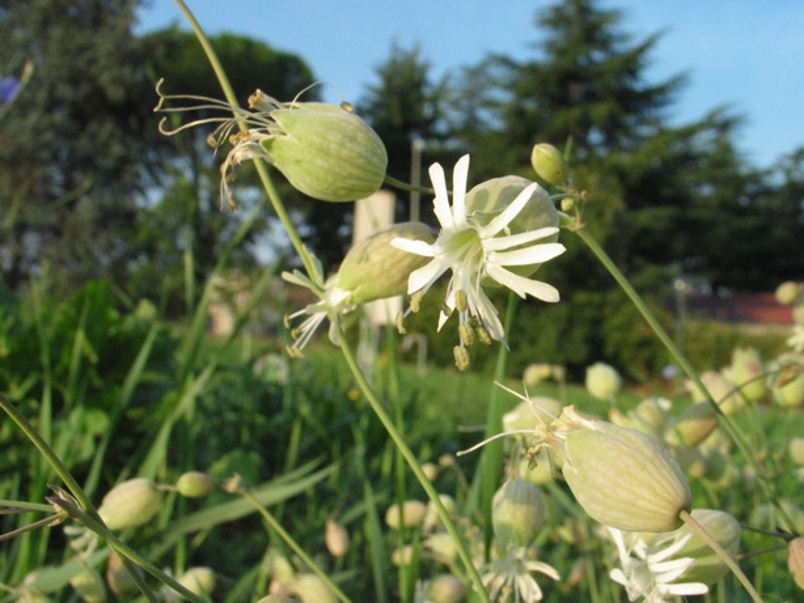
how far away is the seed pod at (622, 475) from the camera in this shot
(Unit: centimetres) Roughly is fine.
12 cm.
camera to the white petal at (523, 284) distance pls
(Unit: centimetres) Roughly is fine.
12 cm.
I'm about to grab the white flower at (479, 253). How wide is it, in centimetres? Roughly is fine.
2 cm.
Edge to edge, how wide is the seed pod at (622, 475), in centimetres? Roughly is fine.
1 cm.
